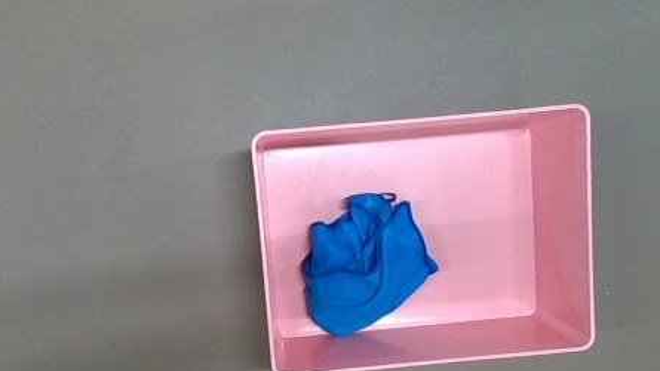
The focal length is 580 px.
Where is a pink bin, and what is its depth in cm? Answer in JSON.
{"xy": [497, 183], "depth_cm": 64.0}
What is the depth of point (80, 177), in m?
0.639
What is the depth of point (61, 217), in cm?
64.5
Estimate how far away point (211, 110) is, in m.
0.630
